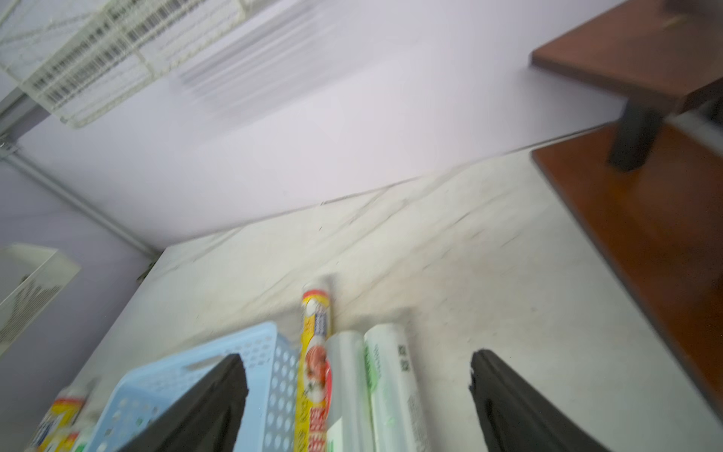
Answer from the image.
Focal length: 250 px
Give me the depth of the surface at (326, 287).
Around 14.8 in.
How long would a straight line from the surface at (209, 437) to the surface at (469, 413) be?
Around 9.9 in.
The surface at (322, 270): how much farther than the surface at (410, 351)?
Around 5.3 in.
